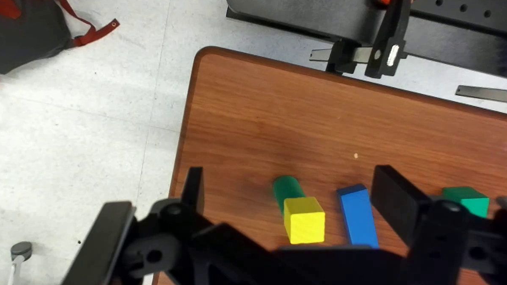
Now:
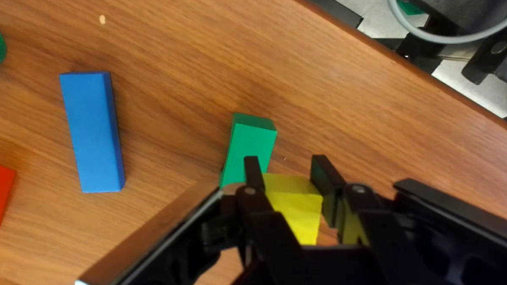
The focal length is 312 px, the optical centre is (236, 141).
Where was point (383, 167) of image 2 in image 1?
out of view
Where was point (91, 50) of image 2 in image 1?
[349, 174]
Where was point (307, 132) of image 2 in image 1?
[494, 188]
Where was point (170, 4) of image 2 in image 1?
[397, 136]
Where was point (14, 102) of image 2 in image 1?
hidden
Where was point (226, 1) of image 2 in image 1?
[431, 126]
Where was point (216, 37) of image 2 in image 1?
[427, 147]
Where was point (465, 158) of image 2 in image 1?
out of view
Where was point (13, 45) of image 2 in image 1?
[302, 183]
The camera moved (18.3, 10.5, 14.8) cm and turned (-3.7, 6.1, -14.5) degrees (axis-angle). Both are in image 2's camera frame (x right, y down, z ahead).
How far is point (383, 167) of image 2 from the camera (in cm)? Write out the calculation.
Match in image 1: out of view, so can't triangulate
Estimated depth ≈ 26.3 cm
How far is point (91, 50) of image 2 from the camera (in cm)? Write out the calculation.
Match in image 1: (349, 174)
Lens distortion: small
Corrected for the turn = (349, 174) rotated by (3.7, -6.1, 14.5) degrees = (304, 175)
Disparity in x = 304 − 91 = 213 px
Pixels from centre = 304 − 236 = 68 px
Depth = (focal length × move right − pixels from centre × move ahead) / disparity = (312 × 18.3 − 68 × 14.8) / 213 = (5709.6 − 1006.4) / 213 = 4703.2 / 213 = 22.1 cm
